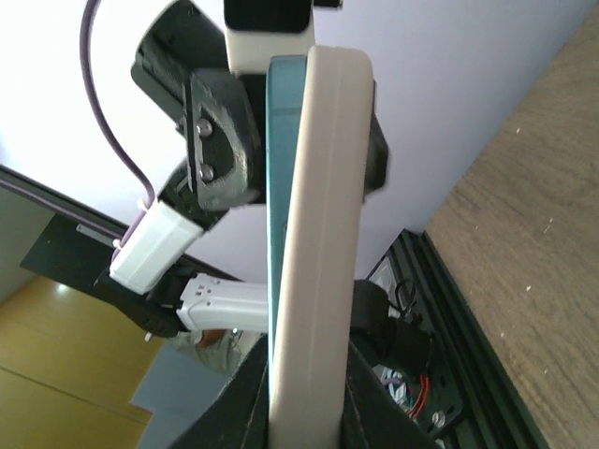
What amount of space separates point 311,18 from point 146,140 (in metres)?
0.57

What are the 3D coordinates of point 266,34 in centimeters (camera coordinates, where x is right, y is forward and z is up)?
(-1.5, 17.6, 9.2)

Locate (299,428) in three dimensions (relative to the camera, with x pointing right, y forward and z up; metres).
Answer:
(0.000, 0.057, -0.032)

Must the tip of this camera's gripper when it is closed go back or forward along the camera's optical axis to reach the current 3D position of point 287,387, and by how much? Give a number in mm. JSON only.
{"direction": "back", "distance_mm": 37}

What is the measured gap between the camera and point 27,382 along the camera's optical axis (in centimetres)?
300.8

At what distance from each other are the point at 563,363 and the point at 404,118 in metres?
0.45

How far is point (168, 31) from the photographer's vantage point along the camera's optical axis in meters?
0.23

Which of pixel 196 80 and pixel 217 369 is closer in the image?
pixel 196 80

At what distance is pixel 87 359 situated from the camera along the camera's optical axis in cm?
325.1

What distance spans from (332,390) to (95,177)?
79.2cm

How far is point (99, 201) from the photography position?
75.6 cm

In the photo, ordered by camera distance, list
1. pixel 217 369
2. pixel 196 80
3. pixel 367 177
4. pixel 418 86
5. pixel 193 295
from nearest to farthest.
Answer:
pixel 367 177
pixel 196 80
pixel 193 295
pixel 418 86
pixel 217 369

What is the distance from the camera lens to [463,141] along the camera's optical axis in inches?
25.55

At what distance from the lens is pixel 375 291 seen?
0.44 m

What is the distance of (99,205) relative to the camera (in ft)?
2.50

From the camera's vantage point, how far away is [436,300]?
50.8 cm

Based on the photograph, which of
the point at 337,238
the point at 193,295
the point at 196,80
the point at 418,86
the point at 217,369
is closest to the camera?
the point at 337,238

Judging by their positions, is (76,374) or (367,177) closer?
(367,177)

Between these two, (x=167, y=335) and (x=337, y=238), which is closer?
(x=337, y=238)

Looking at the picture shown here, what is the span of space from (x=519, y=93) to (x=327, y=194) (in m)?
0.69

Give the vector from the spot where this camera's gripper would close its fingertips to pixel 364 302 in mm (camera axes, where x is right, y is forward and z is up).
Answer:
(76, 330, -57)

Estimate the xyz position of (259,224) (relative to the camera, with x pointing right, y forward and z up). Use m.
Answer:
(-0.078, 0.754, 0.001)

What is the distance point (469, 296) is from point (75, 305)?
12.616 feet

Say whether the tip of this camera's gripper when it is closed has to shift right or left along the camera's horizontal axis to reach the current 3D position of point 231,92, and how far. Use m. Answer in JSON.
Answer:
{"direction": "left", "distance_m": 0.029}

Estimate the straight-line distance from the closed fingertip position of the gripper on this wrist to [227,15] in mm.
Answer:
153

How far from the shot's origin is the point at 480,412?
0.35 m

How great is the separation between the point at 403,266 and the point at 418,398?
261 millimetres
